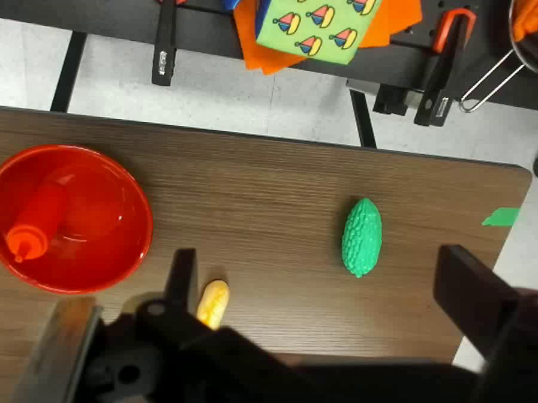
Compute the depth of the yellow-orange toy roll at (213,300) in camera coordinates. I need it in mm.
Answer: About 522 mm.
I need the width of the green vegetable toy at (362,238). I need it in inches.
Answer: About 1.8 in.
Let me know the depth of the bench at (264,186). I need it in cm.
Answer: About 49.5 cm.
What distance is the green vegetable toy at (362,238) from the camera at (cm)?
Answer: About 50.3 cm.
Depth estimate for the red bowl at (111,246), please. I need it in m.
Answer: About 0.494 m.
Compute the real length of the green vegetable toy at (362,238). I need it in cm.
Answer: About 9.4 cm.
